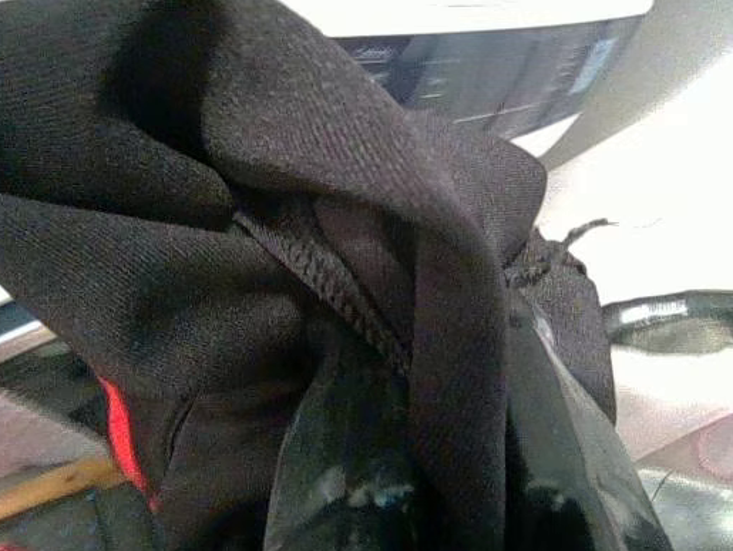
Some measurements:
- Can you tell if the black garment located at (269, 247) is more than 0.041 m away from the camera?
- yes
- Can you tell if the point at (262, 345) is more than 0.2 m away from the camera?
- no
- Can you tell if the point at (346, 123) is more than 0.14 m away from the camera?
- no
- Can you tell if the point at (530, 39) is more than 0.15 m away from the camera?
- yes
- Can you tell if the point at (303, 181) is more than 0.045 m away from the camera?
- yes
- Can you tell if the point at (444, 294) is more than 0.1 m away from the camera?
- no
